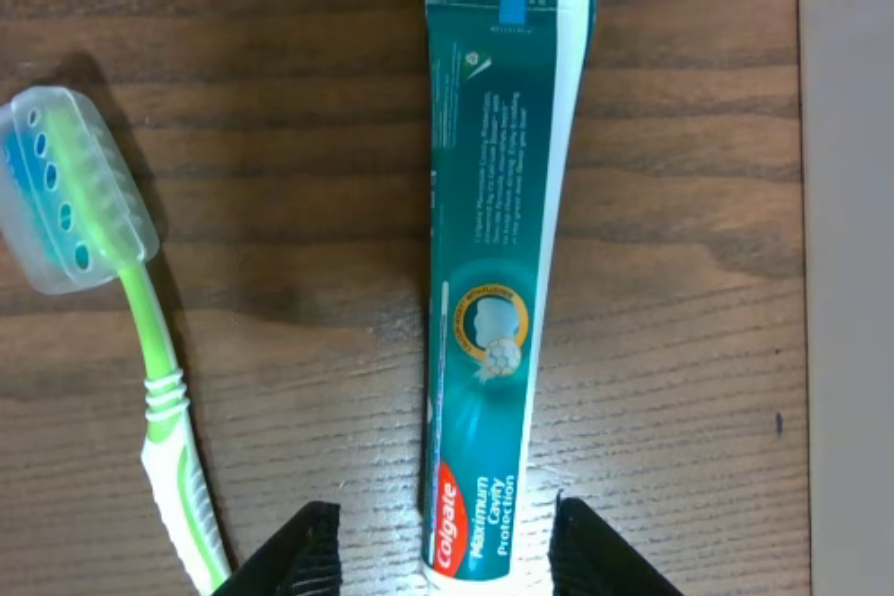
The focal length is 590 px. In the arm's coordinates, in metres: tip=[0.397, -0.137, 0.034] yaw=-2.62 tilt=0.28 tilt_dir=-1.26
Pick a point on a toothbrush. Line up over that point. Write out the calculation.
Toothbrush: at (58, 187)
Spot straight below the gripper: (420, 461)
Gap right in the image ≈ -0.068 m
Gap up in the image ≈ 0.055 m
Image right, in the arm's axes = (cos(yaw), sin(yaw)) = (cos(-2.62), sin(-2.62)) = (-0.867, -0.498)
Image up, in the arm's axes = (-sin(yaw), cos(yaw)) = (0.498, -0.867)
Move = gap right × image right + gap up × image up = -0.068 × (-0.867, -0.498) + 0.055 × (0.498, -0.867) = (0.086, -0.014) m
Target = tip + move = (0.397, -0.137) + (0.086, -0.014) = (0.483, -0.151) m
Distance to move = √(0.086² + (-0.014)²) = 0.087 m
Already lined up (within 0.02 m)? 0.087 ≥ 0.02, so no
